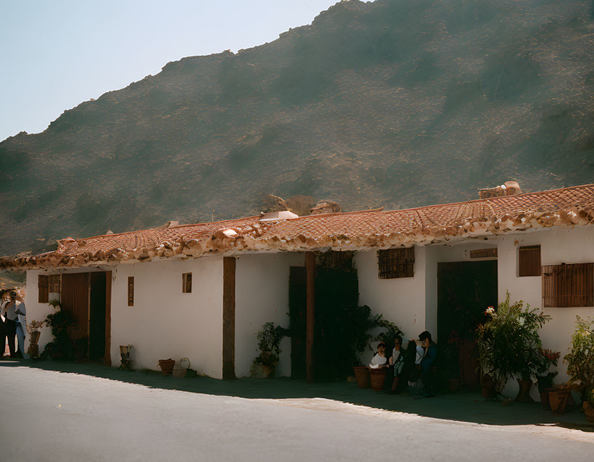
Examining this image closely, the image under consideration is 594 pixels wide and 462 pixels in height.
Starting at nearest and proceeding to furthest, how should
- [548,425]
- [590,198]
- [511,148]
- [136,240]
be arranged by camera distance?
[548,425] → [590,198] → [136,240] → [511,148]

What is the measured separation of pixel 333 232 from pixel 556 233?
4.15 meters

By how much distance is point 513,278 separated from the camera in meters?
11.0

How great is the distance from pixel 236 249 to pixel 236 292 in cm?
116

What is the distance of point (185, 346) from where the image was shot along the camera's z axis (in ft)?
46.8

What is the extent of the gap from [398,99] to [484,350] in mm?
44134

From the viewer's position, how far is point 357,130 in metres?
50.4

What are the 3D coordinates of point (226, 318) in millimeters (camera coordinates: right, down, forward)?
(-1378, 1712, 13253)

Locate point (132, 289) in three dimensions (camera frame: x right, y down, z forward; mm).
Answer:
(-3859, 1366, 16058)

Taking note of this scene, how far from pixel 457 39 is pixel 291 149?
60.0 ft

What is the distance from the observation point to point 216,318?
1346 centimetres

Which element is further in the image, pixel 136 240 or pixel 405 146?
pixel 405 146

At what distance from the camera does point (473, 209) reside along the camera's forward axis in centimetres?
1298

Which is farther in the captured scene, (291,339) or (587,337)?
(291,339)

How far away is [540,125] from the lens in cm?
3964

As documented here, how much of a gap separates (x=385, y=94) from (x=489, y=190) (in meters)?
39.3

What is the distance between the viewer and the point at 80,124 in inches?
2465

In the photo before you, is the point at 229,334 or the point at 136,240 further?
the point at 136,240

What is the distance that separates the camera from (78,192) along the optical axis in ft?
174

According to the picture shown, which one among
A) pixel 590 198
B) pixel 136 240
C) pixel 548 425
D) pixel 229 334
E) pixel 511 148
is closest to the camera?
pixel 548 425

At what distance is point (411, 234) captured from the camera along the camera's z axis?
11.4 meters

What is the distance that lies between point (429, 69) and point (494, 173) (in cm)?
1831

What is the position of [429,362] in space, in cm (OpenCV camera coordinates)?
(225, 224, 1142)
